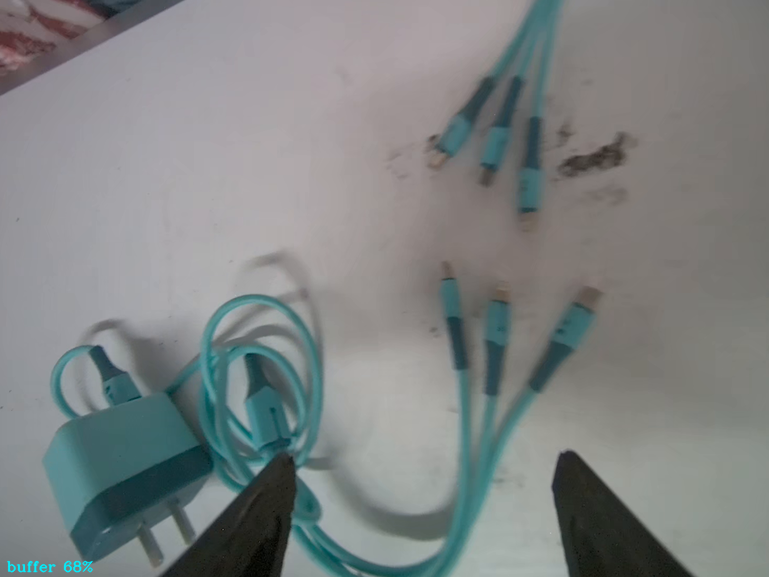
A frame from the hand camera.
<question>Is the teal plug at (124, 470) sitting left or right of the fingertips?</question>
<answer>Left.</answer>
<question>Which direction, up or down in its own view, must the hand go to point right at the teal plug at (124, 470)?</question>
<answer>Down.</answer>
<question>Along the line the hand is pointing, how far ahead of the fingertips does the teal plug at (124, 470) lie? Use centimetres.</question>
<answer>3.2 cm.</answer>
